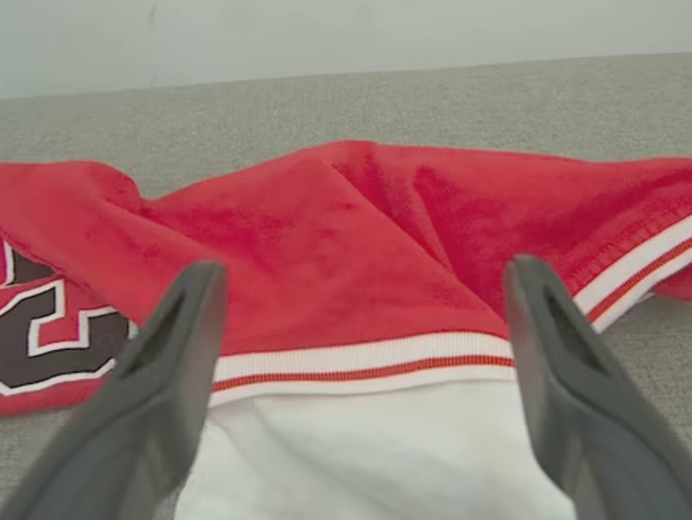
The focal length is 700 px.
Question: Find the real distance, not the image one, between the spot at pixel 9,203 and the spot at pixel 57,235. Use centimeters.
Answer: Approximately 3.1cm

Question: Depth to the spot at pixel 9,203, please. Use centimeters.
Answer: Approximately 27.8cm

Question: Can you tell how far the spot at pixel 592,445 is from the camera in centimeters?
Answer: Approximately 7.8cm

